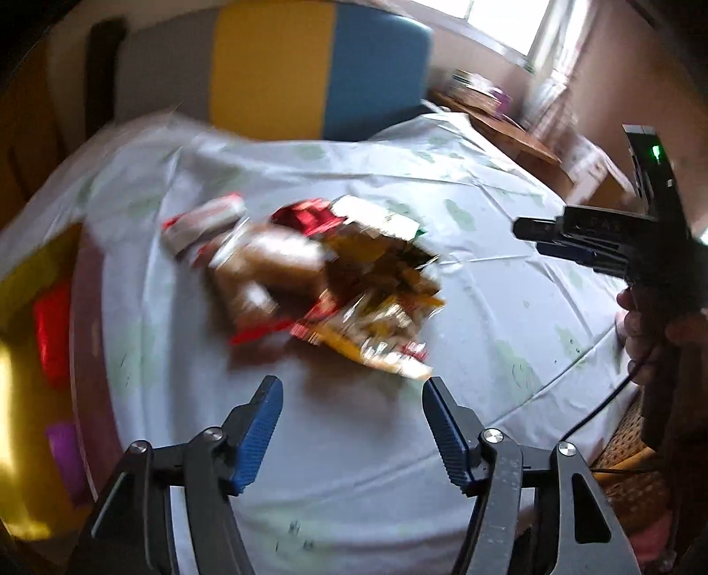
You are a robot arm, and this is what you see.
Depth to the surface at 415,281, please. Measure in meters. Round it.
0.21 m.

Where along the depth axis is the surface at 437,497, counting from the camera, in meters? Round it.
0.15 m.

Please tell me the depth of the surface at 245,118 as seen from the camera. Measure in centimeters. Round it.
67 cm.

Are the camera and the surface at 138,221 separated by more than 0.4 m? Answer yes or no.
No.

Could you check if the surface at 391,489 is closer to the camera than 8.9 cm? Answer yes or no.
No.

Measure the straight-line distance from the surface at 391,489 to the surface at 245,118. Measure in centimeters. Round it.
97 cm.

